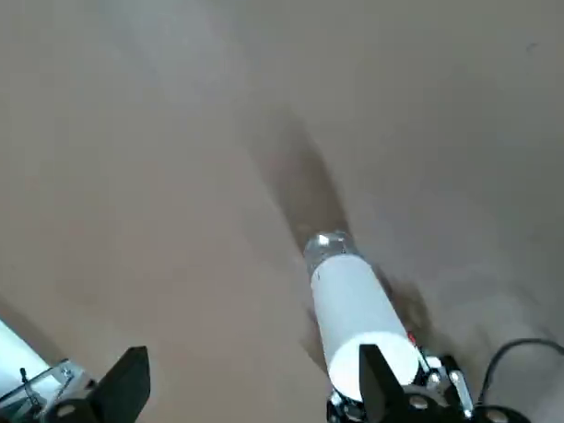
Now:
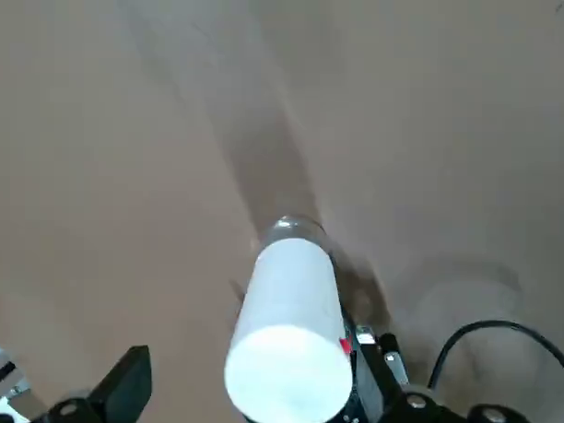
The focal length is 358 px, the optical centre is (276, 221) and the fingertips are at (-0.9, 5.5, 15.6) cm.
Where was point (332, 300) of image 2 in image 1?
[390, 309]
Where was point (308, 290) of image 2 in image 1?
[372, 301]
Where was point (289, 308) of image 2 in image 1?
[366, 317]
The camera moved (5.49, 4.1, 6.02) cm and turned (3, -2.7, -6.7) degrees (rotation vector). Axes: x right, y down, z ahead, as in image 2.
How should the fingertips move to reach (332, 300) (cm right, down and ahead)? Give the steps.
In image 1: (390, 309)
Lens distortion: small
With the camera's turn undone = (390, 309) rotated by (-3, 2.7, 6.7) degrees = (398, 345)
Disparity in x = 398 − 332 = 66 px
Pixels from centre = 398 − 276 = 122 px
Depth = (focal length × move right − pixels from centre × move ahead) / disparity = (358 × 5.49 − 122 × 6.02) / 66 = (1965.42 − 734.44) / 66 = 1230.98 / 66 = 18.7 cm
Right of the camera = (x − centre x) × depth / focal length = (332 − 276) × 18.7 / 358 = 2.9 cm
Down from the camera = (y − centre y) × depth / focal length = (300 − 221) × 18.7 / 358 = 4.1 cm
Offset = (right, down, depth) − fingertips = (2.9, 4.1, 18.7) − (-0.9, 5.5, 15.6) = (3.8, -1.4, 3.1) cm
Would the fingertips close on that exact spot? no
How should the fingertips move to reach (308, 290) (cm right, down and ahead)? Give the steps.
In image 1: (372, 301)
Lens distortion: small
With the camera's turn undone = (372, 301) rotated by (-3, 2.7, 6.7) degrees = (380, 334)
Disparity in x = 380 − 308 = 72 px
Pixels from centre = 380 − 276 = 104 px
Depth = (focal length × move right − pixels from centre × move ahead) / disparity = (358 × 5.49 − 104 × 6.02) / 72 = (1965.42 − 626.08) / 72 = 1339.34 / 72 = 18.6 cm
Right of the camera = (x − centre x) × depth / focal length = (308 − 276) × 18.6 / 358 = 1.7 cm
Down from the camera = (y − centre y) × depth / focal length = (290 − 221) × 18.6 / 358 = 3.6 cm
Offset = (right, down, depth) − fingertips = (1.7, 3.6, 18.6) − (-0.9, 5.5, 15.6) = (2.6, -1.9, 3.0) cm
Would the fingertips close on that exact spot? no
